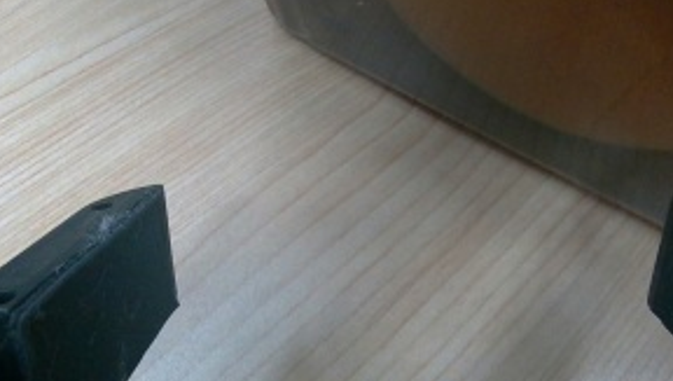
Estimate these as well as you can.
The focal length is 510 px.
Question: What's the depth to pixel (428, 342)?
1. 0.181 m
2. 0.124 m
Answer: 2

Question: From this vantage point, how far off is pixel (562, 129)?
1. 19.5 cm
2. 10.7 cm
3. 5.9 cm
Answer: 2

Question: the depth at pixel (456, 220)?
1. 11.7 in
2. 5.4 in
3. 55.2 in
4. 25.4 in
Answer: 2

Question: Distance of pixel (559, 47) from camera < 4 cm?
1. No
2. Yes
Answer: 1

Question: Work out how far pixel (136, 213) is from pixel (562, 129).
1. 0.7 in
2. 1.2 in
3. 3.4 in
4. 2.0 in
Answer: 3

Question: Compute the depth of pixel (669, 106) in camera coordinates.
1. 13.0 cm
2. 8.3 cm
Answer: 2

